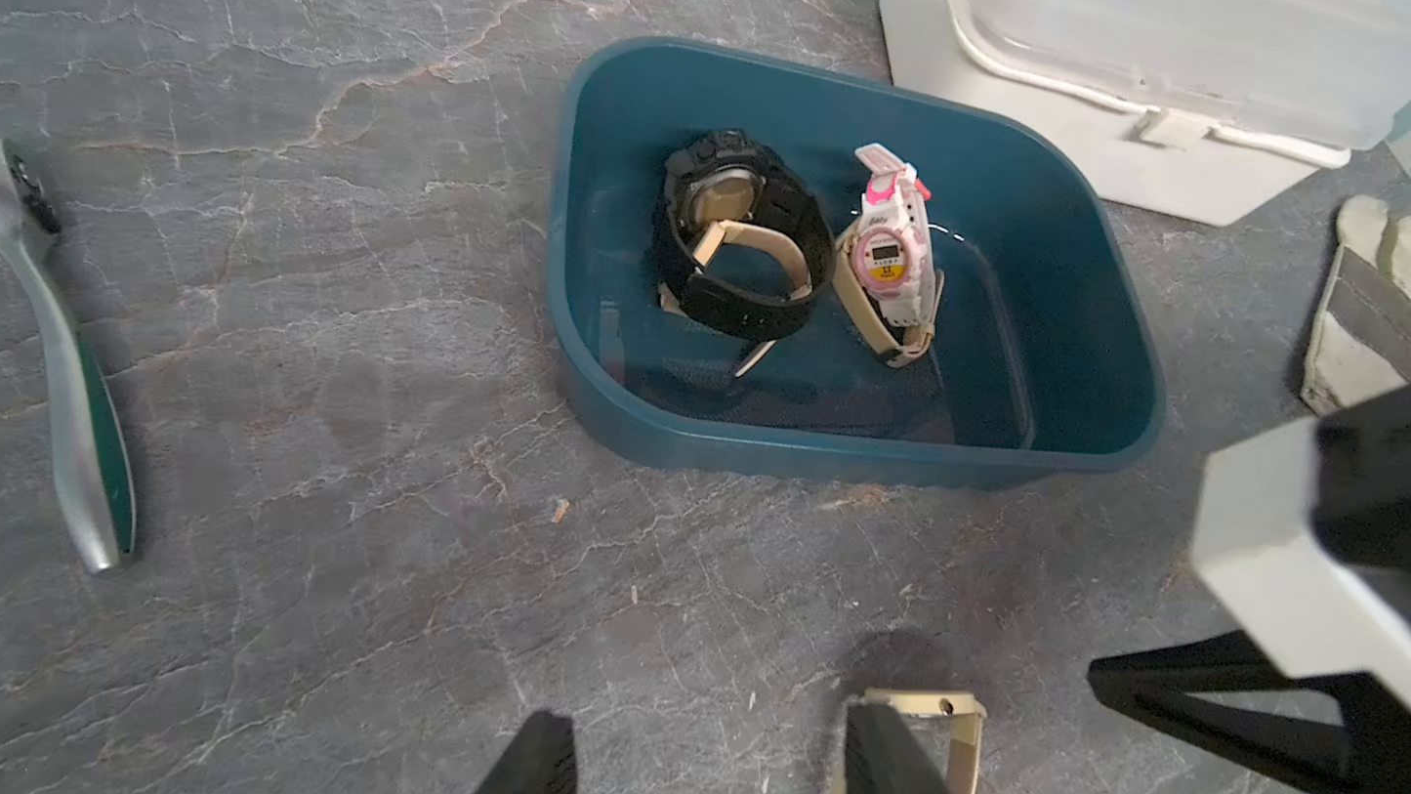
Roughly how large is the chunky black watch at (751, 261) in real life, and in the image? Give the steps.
Real size ≈ 8.3 cm
Edges: (686, 148), (792, 332)
Size in pixels = √((792 − 686)² + (332 − 148)²) = 212 px
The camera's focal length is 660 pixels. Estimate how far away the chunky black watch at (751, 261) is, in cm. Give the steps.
Distance = focal length × real size ÷ size in pixels = 660 × 8.3 ÷ 212 = 25.8 cm
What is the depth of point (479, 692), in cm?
21.1
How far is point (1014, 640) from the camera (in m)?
0.271
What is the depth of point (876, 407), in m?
0.298
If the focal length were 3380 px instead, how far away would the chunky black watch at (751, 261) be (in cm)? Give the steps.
Distance = focal length × real size ÷ size in pixels = 3380 × 8.3 ÷ 212 = 132.3 cm
